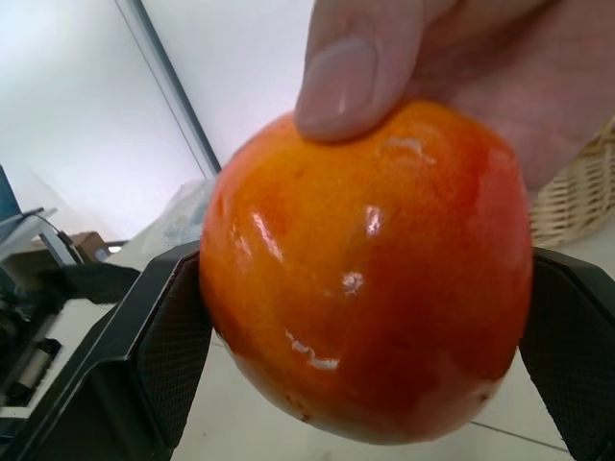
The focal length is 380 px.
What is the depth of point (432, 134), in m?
0.065
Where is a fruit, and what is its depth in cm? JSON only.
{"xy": [365, 279], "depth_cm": 6.1}
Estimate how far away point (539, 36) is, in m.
0.086
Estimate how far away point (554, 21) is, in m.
0.083
